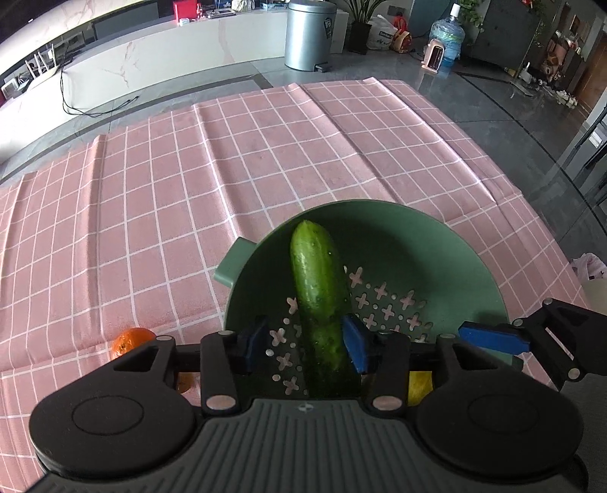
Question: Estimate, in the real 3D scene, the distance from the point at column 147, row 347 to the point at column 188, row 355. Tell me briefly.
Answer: I get 1.5cm.

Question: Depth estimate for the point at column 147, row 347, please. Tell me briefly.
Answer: That's 8.3cm.

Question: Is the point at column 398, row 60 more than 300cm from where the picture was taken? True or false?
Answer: False.

